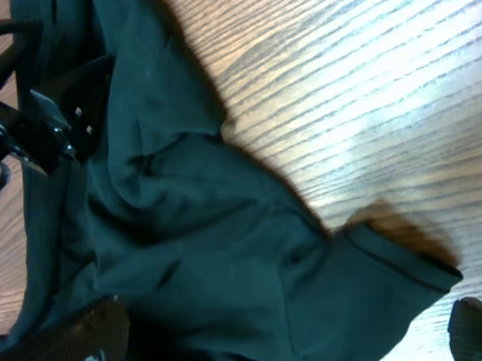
Suppose you drive the end effector forward by 0.085 metres. Would you still come up short of the black garment at pixel (272, 303)? Answer yes or no.

yes

How far left or right of the fingertips is the black garment at pixel (272, 303)?

0.013 metres left

